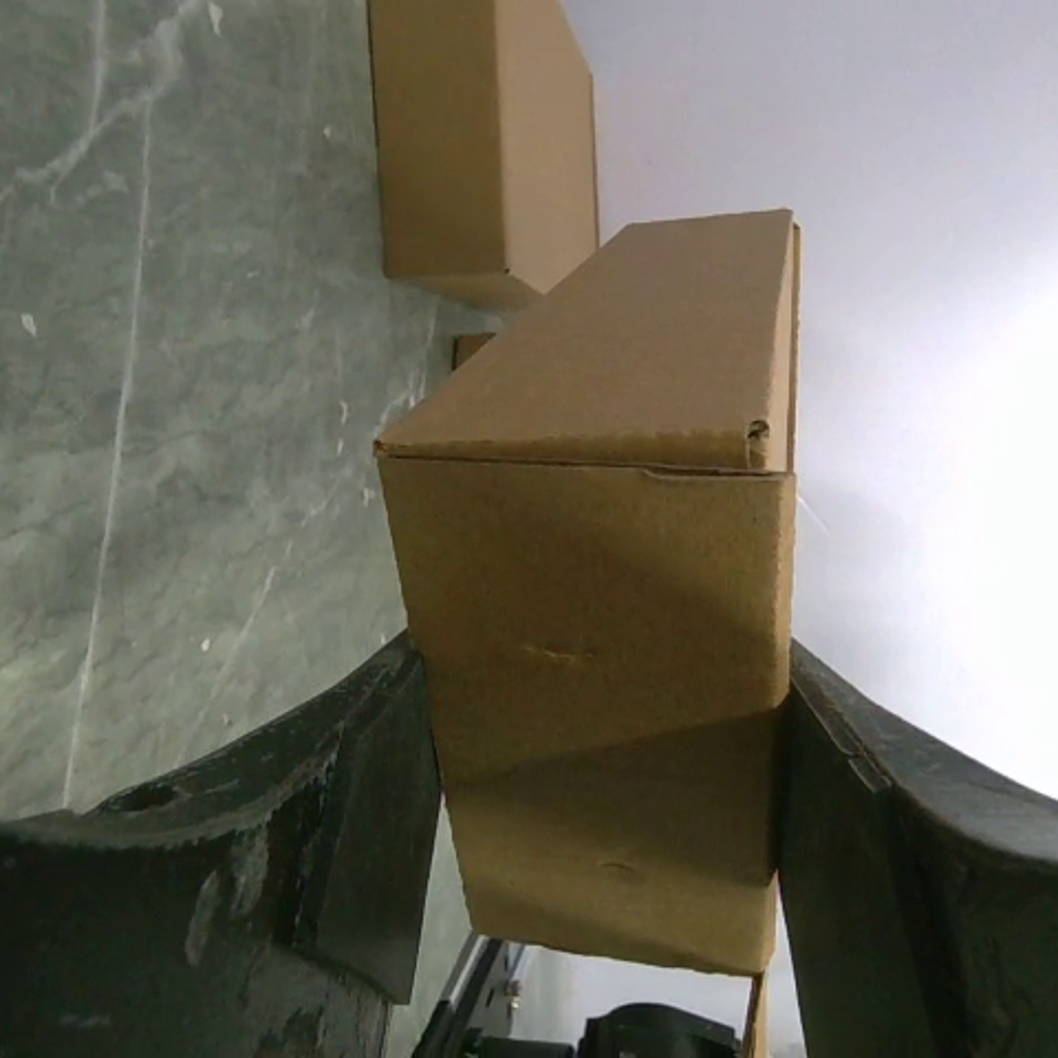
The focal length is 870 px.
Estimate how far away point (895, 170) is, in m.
0.621
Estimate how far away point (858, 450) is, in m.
0.661
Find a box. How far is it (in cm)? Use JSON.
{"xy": [591, 486], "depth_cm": 10.3}
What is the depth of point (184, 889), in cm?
5.7
